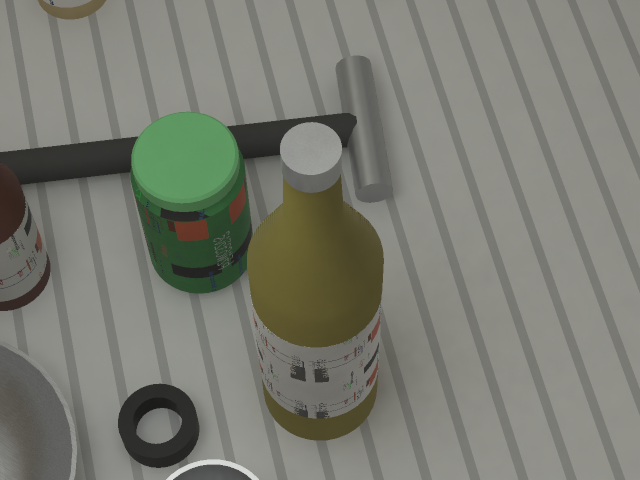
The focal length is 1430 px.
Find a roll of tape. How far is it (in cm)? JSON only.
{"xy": [151, 402], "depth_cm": 93.9}
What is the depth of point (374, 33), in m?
1.093
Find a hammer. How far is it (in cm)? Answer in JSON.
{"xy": [249, 137], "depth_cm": 102.1}
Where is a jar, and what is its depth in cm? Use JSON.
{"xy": [192, 201], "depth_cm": 87.9}
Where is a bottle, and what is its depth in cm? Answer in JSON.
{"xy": [316, 294], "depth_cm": 76.3}
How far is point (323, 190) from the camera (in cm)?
69.9
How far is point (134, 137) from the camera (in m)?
1.025
